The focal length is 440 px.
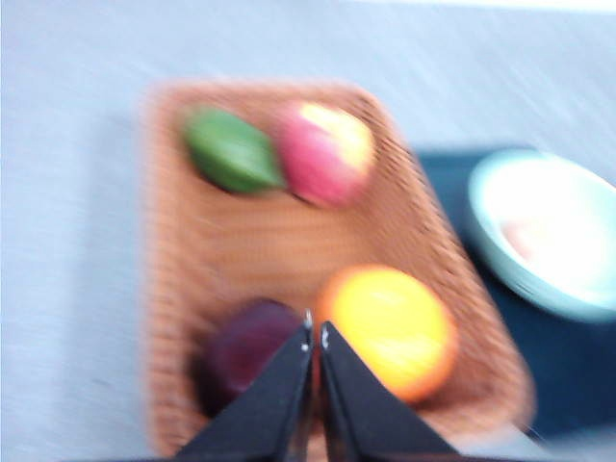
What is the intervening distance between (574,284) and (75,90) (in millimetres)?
498

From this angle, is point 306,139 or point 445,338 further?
point 306,139

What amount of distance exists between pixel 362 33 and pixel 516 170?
1.119ft

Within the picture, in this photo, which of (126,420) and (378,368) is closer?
(378,368)

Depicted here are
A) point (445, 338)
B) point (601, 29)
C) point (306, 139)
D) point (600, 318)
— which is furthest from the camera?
point (601, 29)

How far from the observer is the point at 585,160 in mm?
493

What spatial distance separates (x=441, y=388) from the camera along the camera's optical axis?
27.3 cm

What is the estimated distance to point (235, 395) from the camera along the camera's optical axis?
0.22 meters

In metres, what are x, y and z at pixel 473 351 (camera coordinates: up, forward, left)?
(-0.073, 0.263, -0.091)

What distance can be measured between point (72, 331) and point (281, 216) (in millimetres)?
168

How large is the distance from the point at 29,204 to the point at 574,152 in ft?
1.78

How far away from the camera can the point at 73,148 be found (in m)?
0.39

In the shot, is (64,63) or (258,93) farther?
(64,63)

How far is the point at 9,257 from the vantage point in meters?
0.32

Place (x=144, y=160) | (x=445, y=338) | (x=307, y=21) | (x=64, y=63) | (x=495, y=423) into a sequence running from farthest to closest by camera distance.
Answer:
(x=307, y=21), (x=64, y=63), (x=144, y=160), (x=445, y=338), (x=495, y=423)

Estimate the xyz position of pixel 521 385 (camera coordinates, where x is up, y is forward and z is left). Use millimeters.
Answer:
(-84, 239, -109)

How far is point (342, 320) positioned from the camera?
9.78 inches

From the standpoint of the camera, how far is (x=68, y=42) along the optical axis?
499 millimetres

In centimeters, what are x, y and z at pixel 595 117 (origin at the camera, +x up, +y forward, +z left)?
(14.1, 55.2, -34.5)

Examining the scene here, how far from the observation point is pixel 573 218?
0.39 m

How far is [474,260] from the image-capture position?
1.221 ft

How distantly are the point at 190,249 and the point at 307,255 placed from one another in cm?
9.0

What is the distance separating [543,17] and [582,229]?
1.676 ft
